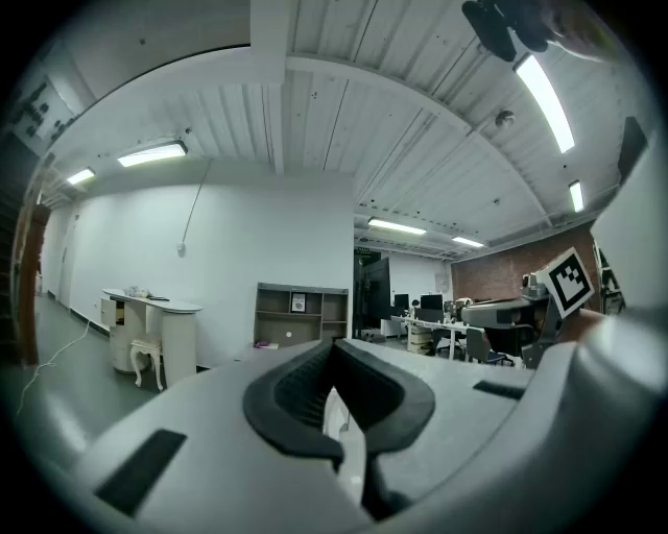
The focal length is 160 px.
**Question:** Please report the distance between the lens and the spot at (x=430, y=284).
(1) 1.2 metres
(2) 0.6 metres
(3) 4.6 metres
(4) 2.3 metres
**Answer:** 3

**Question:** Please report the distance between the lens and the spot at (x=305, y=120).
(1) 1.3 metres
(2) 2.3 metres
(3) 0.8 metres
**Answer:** 1

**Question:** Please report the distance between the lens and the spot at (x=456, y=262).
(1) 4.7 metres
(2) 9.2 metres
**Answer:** 1

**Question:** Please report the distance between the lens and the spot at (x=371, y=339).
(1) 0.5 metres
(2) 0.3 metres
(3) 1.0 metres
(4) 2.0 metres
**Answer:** 4

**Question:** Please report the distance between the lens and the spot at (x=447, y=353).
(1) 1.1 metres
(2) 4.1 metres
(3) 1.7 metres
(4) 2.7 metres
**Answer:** 4

